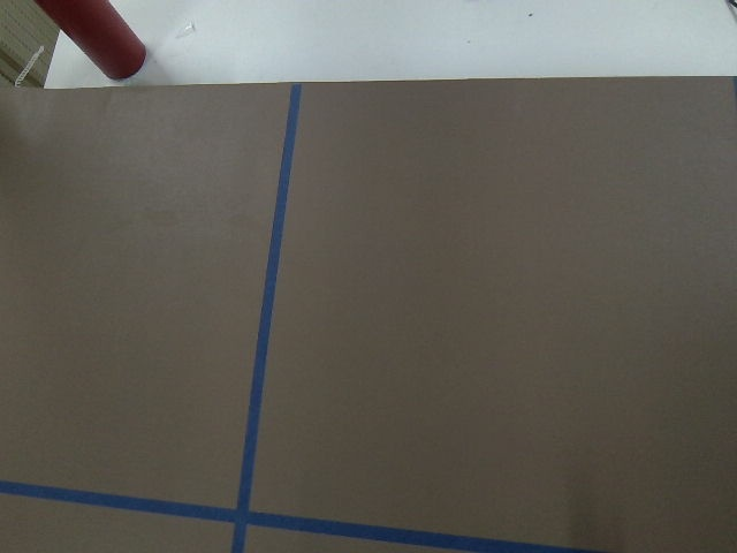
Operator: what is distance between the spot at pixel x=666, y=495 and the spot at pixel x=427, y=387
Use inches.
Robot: 7.3
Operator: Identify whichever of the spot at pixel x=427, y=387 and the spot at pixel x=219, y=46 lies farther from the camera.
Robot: spot at pixel x=219, y=46
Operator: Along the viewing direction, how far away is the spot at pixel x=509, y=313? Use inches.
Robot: 17.2
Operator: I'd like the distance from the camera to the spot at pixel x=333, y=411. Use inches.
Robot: 17.1
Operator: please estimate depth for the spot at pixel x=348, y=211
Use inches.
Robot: 19.0
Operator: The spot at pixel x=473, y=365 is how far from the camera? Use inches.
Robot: 16.9
